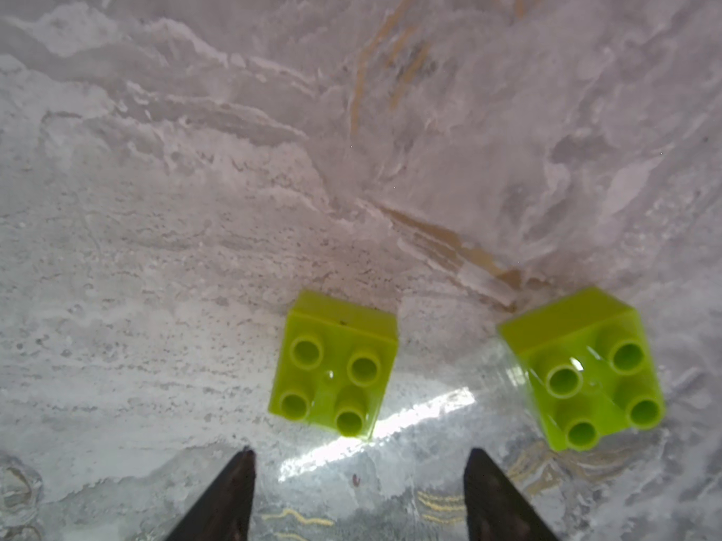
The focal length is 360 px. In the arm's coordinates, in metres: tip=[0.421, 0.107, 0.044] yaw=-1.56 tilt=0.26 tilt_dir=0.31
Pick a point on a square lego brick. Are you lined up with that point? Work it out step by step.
Square lego brick: at (341, 340)
Going straight down, the gripper lands at: (358, 450)
Gap right in the picture ~ -0.005 m
Gap up in the picture ~ 0.031 m
Picture right, in the arm's axes = (cos(yaw), sin(yaw)) = (cos(-1.56), sin(-1.56)) = (0.011, -1.000)
Picture up, in the arm's axes = (-sin(yaw), cos(yaw)) = (1.000, 0.011)
Move = gap right * picture right + gap up * picture up = -0.005 * (0.011, -1.000) + 0.031 * (1.000, 0.011) = (0.031, 0.005) m
Target = tip + move = (0.421, 0.107) + (0.031, 0.005) = (0.452, 0.112) m
Length of the move = sqrt(0.031**2 + 0.005**2) = 0.031 m
Lined up (within 0.02 m)? 0.031 >= 0.02, so no
